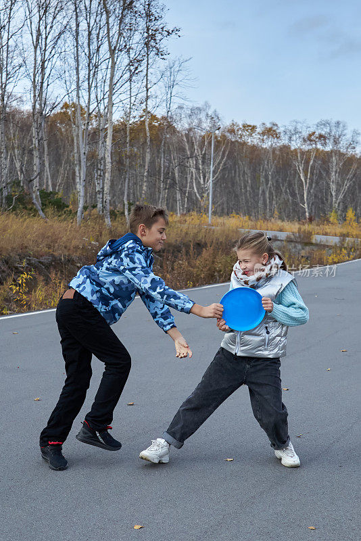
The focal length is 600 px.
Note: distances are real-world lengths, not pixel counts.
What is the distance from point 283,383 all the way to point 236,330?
9.03ft

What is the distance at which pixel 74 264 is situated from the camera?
15625mm

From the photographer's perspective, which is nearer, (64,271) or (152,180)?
(64,271)

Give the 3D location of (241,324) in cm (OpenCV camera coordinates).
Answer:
(35, 32, 348)

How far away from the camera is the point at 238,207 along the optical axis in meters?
78.4

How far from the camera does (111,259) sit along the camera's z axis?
3.74 meters

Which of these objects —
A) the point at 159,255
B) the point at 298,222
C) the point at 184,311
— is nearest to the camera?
the point at 184,311

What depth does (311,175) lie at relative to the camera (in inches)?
3081

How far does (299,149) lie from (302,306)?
2744 inches

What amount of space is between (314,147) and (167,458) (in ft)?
221

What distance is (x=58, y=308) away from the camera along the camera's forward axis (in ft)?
12.6

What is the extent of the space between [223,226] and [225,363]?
1059 inches

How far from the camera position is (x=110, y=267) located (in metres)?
3.70

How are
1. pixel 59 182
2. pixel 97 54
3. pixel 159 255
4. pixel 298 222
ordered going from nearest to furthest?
pixel 159 255 < pixel 97 54 < pixel 298 222 < pixel 59 182

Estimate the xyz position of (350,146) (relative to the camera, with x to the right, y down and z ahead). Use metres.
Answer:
(18.74, -13.67, 66.00)

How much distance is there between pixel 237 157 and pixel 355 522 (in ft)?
250

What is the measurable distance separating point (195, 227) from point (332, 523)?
21.6 m

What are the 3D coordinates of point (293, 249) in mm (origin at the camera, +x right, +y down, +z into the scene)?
(5317, -974, 28281)

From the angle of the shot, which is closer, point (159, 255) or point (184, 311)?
point (184, 311)

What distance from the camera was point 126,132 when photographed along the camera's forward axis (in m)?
34.2

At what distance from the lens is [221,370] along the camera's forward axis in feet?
12.4

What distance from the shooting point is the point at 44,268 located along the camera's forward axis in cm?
1459

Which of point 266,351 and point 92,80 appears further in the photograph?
point 92,80
